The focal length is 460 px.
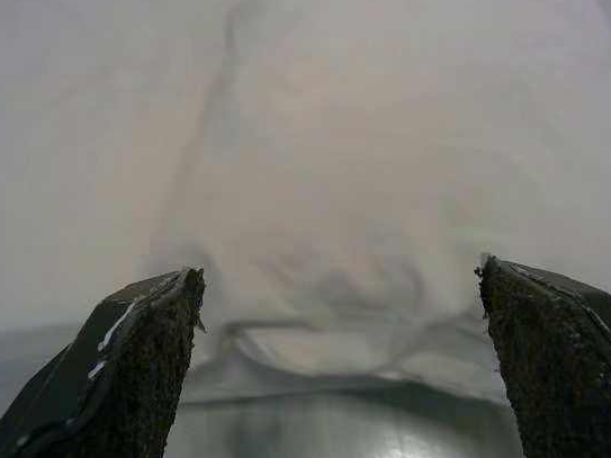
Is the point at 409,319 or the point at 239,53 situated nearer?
the point at 409,319

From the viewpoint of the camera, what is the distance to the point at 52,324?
0.354 m

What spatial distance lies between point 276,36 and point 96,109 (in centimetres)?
25.8

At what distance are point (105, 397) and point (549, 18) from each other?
0.891 ft

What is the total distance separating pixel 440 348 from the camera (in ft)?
0.796

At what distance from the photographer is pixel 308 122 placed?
0.806 ft

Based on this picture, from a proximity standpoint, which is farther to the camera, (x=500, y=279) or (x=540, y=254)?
(x=540, y=254)

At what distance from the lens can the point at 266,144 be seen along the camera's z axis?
0.820 ft

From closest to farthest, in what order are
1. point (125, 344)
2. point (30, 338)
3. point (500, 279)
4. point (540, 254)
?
point (125, 344)
point (500, 279)
point (540, 254)
point (30, 338)

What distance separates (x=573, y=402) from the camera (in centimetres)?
7.1

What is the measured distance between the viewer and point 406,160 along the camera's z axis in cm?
23.0

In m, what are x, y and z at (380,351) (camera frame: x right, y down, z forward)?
(0.042, 0.069, 0.255)

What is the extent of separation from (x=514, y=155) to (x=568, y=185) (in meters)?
0.028

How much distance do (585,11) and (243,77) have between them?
186mm

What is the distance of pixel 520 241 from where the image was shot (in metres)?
0.217

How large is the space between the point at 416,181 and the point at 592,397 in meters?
0.168

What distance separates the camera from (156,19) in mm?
496

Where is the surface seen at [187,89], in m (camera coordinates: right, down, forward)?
(-0.115, -0.135, 0.443)

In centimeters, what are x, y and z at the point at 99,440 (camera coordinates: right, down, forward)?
(-2.8, 2.9, 6.1)

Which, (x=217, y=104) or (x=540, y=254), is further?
(x=217, y=104)

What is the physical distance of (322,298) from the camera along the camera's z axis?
241 mm

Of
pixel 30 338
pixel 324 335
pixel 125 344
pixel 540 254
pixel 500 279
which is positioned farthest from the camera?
pixel 30 338

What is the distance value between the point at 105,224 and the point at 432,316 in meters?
0.283
